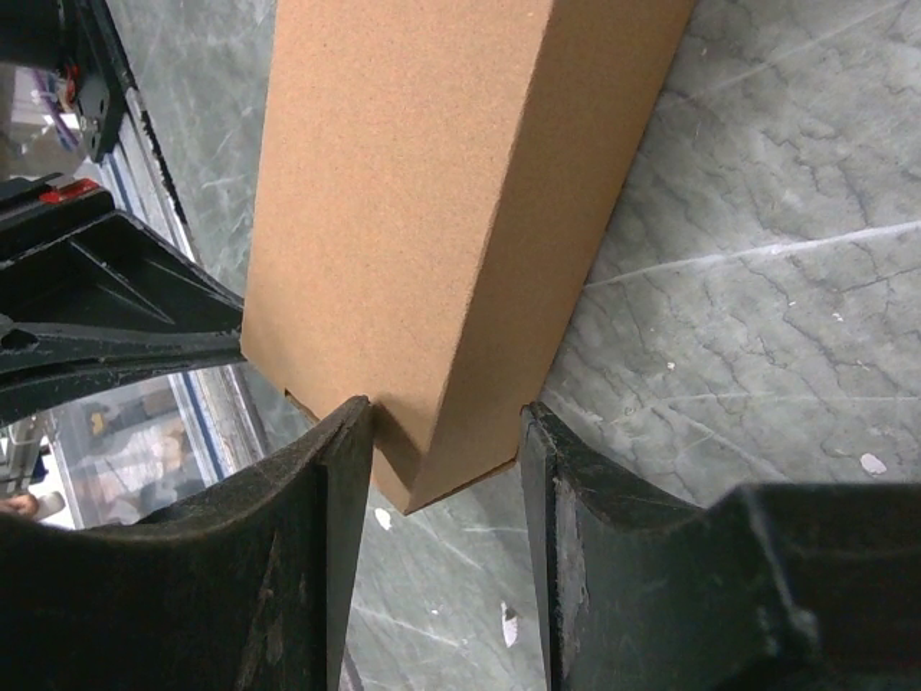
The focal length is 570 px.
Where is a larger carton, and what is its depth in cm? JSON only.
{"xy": [449, 140], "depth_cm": 11.8}
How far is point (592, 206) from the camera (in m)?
0.141
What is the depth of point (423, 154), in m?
0.123
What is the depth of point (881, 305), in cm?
11.5
